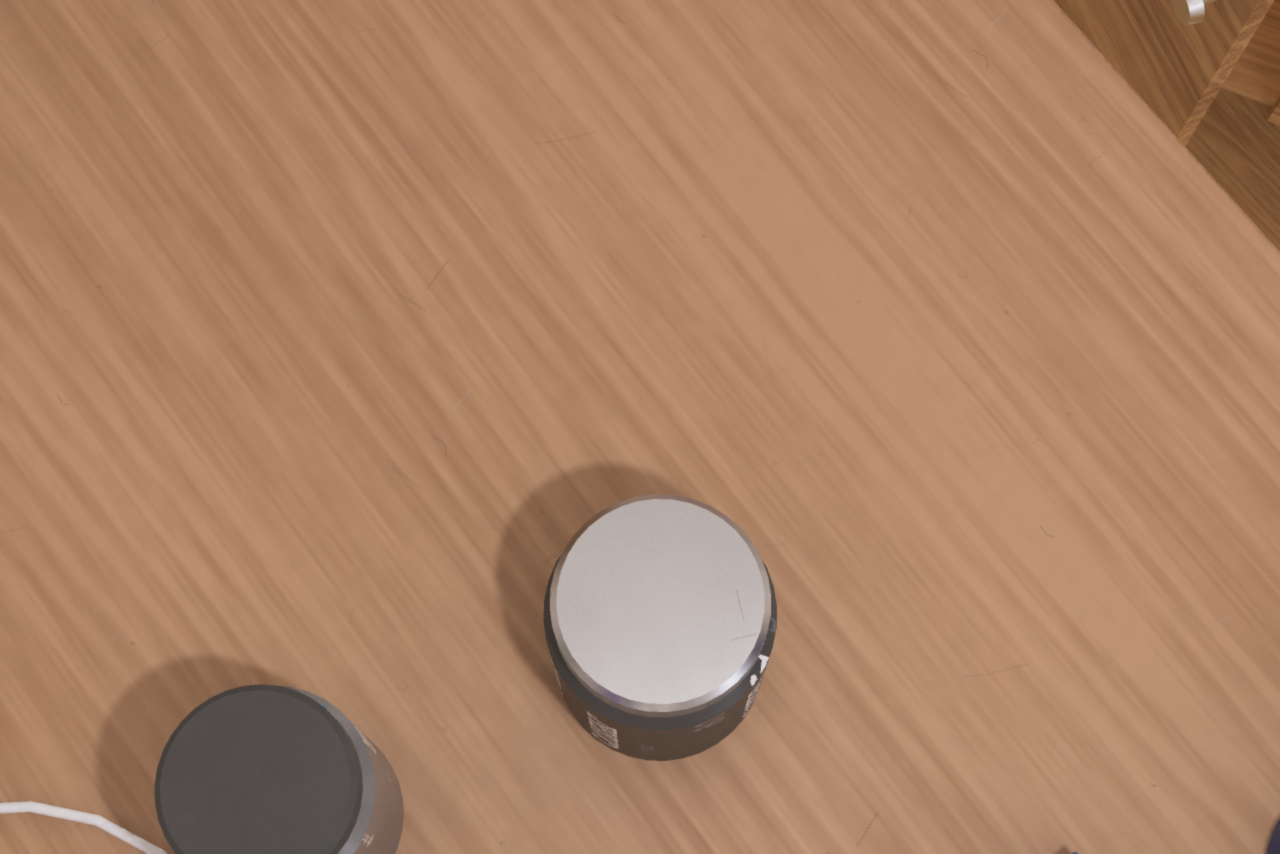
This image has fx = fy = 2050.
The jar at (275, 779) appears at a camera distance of 22.9 inches.
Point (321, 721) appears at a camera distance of 23.1 inches.
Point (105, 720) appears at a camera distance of 27.0 inches.
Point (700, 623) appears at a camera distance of 23.3 inches.
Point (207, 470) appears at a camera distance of 28.0 inches.
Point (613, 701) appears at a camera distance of 23.2 inches.
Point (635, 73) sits 29.6 inches from the camera.
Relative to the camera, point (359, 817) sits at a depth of 23.5 inches.
